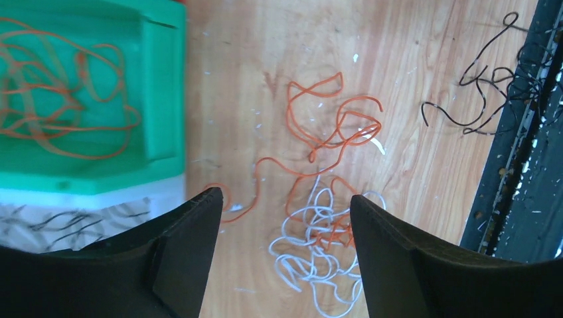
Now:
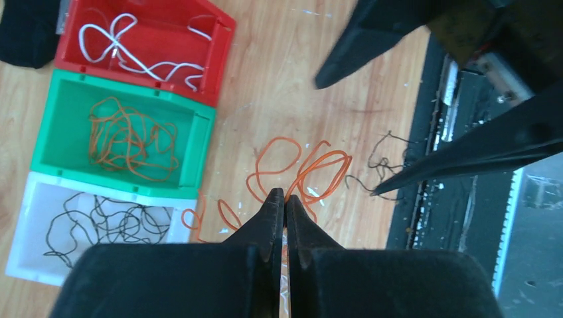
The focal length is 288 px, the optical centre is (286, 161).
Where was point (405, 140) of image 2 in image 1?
[525, 29]
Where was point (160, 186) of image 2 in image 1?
[114, 167]
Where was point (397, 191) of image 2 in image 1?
[498, 119]
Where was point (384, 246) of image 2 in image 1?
[472, 201]
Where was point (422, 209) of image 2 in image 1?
[534, 143]
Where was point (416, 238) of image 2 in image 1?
[519, 184]
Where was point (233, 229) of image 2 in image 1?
[249, 205]
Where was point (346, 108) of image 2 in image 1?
out of view
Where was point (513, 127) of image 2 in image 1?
moved
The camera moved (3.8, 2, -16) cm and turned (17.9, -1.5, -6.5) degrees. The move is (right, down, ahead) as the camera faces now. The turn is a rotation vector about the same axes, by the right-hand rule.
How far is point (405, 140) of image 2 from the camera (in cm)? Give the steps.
Match in image 1: (525, 29)
Lens distortion: small
With the camera's turn undone = (525, 29) rotated by (-17.9, 1.5, 6.5) degrees = (528, 151)
Parallax in x = 528 - 405 = 123 px
Pixels from centre = 528 - 286 = 242 px
Depth = (focal length * move right - pixels from centre * move ahead) / parallax = (288 * 3.8 - 242 * (-16)) / 123 = (1094.4 - (-3872)) / 123 = 4966.4 / 123 = 40.4 cm
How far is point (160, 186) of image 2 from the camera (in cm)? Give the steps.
Match in image 1: (114, 167)
Lens distortion: small
With the camera's turn undone = (114, 167) rotated by (-17.9, 1.5, 6.5) degrees = (112, 239)
Parallax in y = 239 - 186 = 53 px
Pixels from centre = 239 - 161 = 78 px
Depth = (focal length * move down - pixels from centre * move ahead) / parallax = (288 * 2 - 78 * (-16)) / 53 = (576 - (-1248)) / 53 = 1824 / 53 = 34.4 cm
